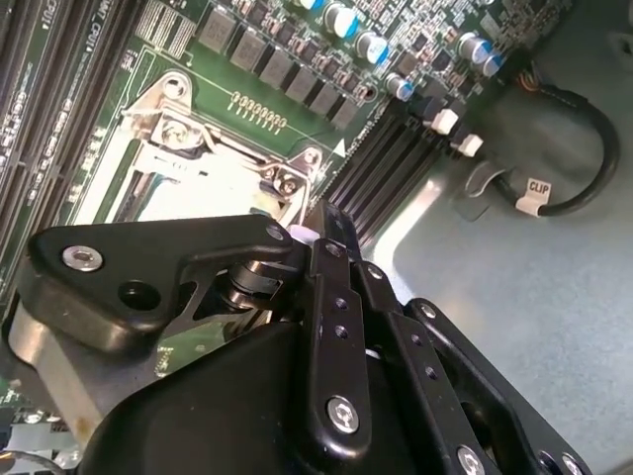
the point at (x=202, y=182) z distance from camera (inches) = 5.4
estimated depth of the point at (x=541, y=427) (inches) = 3.3
estimated depth of the point at (x=118, y=188) (inches) = 5.2
deeper of the point at (x=39, y=62) and the point at (x=302, y=175) = point at (x=302, y=175)
